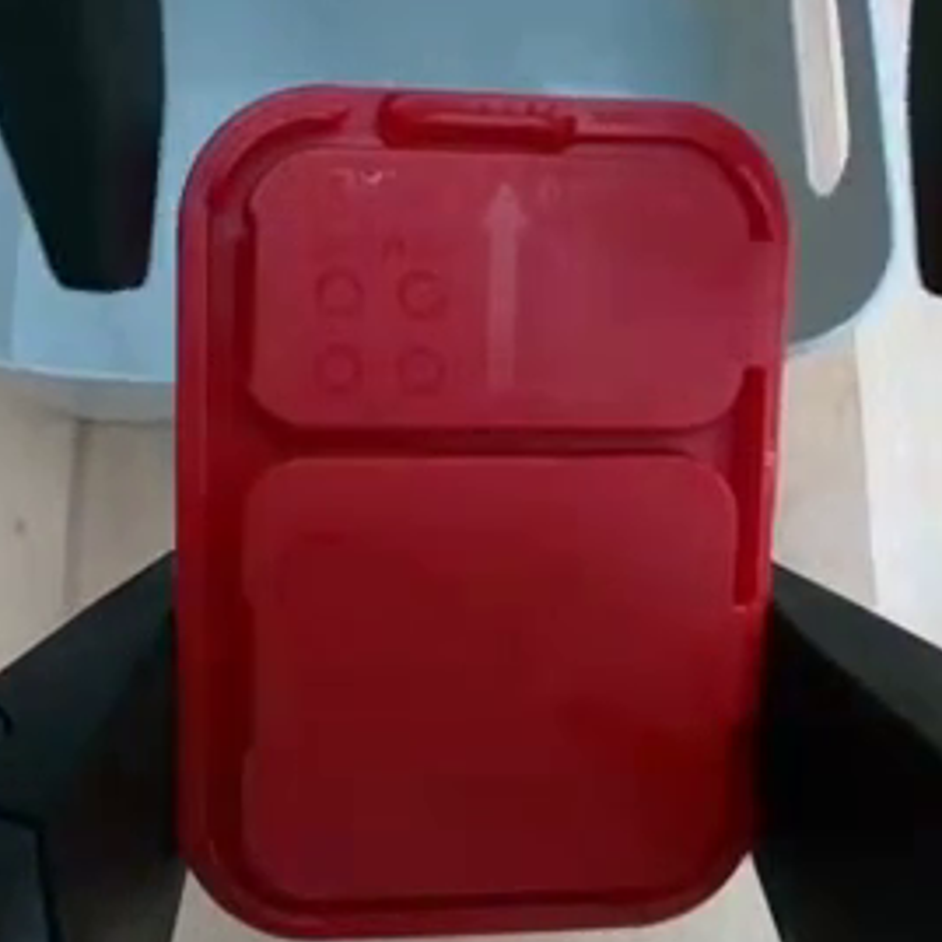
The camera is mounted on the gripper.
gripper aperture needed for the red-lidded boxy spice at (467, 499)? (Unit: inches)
1.8 in
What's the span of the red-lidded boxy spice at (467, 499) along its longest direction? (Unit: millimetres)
64 mm
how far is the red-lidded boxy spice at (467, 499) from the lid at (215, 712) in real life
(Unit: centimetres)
2.4 cm
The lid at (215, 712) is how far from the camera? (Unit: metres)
0.083 m
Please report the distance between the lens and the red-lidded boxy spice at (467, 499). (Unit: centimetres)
8.3 cm
